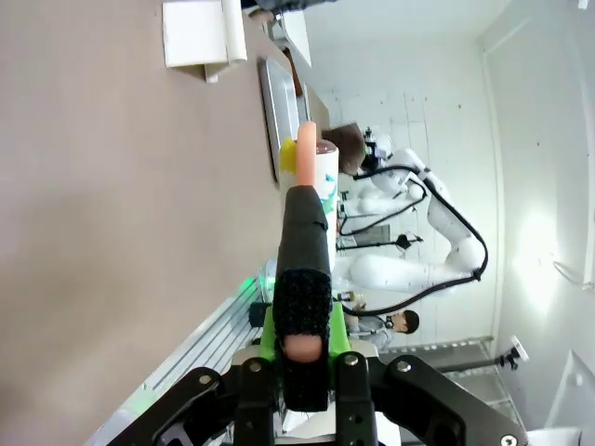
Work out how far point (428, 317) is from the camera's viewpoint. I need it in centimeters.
440.0cm
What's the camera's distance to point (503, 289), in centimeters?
378.3cm
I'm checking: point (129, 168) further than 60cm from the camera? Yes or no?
no
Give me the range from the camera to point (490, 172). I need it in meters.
3.783m
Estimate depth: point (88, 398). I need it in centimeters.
22.6cm
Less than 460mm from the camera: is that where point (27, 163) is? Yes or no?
yes
